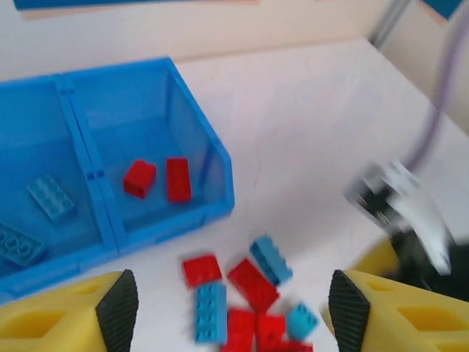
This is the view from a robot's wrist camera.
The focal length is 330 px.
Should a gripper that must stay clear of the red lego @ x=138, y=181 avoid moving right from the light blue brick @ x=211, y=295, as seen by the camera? No.
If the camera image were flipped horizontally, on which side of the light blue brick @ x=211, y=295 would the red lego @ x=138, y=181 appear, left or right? Right.
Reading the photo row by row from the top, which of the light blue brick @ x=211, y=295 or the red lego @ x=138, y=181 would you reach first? The red lego.
